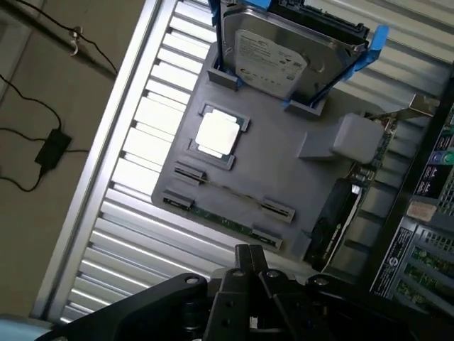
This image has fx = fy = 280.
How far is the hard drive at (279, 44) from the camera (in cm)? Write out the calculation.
True span ~ 9.9 cm
Edge pixels: (221, 22), (346, 71)
Span in pixels = sqrt((346 - 221)**2 + (71 - 22)**2) = 134 px
Distance from the camera = focal length * true span / span in pixels = 280 * 9.9 / 134 = 20.7 cm
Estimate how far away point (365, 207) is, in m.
0.34
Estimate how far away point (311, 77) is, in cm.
23.3
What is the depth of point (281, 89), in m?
0.29
